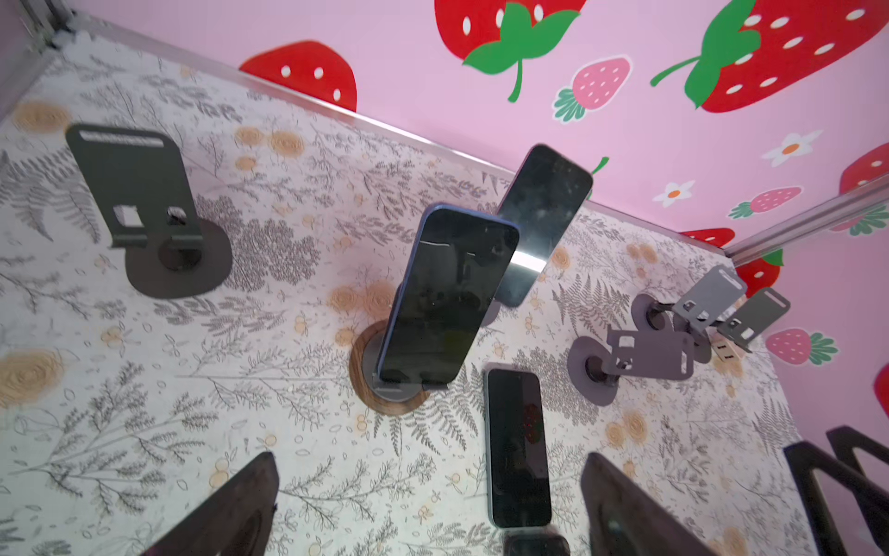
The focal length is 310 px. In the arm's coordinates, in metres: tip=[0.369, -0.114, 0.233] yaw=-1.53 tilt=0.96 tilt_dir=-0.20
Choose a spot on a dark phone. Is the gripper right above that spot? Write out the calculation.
Dark phone: at (551, 188)
Going straight down, the gripper lands at: (346, 462)
Gap right in the picture ≈ 0.156 m
Gap up in the picture ≈ 0.225 m
Picture right, in the arm's axes = (cos(yaw), sin(yaw)) = (cos(-1.53), sin(-1.53)) = (0.041, -0.999)
Picture up, in the arm's axes = (-sin(yaw), cos(yaw)) = (0.999, 0.041)
Move = gap right × picture right + gap up × picture up = 0.156 × (0.041, -0.999) + 0.225 × (0.999, 0.041) = (0.231, -0.147) m
Goal = tip + move = (0.369, -0.114) + (0.231, -0.147) = (0.600, -0.261) m
Length of the move = √(0.231² + (-0.147)²) = 0.274 m
Lined up (within 0.02 m)? 0.274 ≥ 0.02, so no
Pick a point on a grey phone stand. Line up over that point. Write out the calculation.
Grey phone stand: at (165, 261)
Going straight down, the gripper lands at: (346, 462)
Gap right in the picture ≈ -0.184 m
Gap up in the picture ≈ 0.158 m
Picture right, in the arm's axes = (cos(yaw), sin(yaw)) = (cos(-1.53), sin(-1.53)) = (0.041, -0.999)
Picture up, in the arm's axes = (-sin(yaw), cos(yaw)) = (0.999, 0.041)
Move = gap right × picture right + gap up × picture up = -0.184 × (0.041, -0.999) + 0.158 × (0.999, 0.041) = (0.150, 0.190) m
Goal = tip + move = (0.369, -0.114) + (0.150, 0.190) = (0.519, 0.076) m
Length of the move = √(0.150² + 0.190²) = 0.242 m
Already lined up (within 0.02 m)? 0.242 ≥ 0.02, so no
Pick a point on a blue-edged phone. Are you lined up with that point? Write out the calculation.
Blue-edged phone: at (464, 246)
Going straight down, the gripper lands at: (346, 462)
Gap right in the picture ≈ 0.045 m
Gap up in the picture ≈ 0.120 m
Picture right, in the arm's axes = (cos(yaw), sin(yaw)) = (cos(-1.53), sin(-1.53)) = (0.041, -0.999)
Picture up, in the arm's axes = (-sin(yaw), cos(yaw)) = (0.999, 0.041)
Move = gap right × picture right + gap up × picture up = 0.045 × (0.041, -0.999) + 0.120 × (0.999, 0.041) = (0.122, -0.040) m
Goal = tip + move = (0.369, -0.114) + (0.122, -0.040) = (0.491, -0.154) m
Length of the move = √(0.122² + (-0.040)²) = 0.128 m
Lined up (within 0.02 m)? 0.128 ≥ 0.02, so no
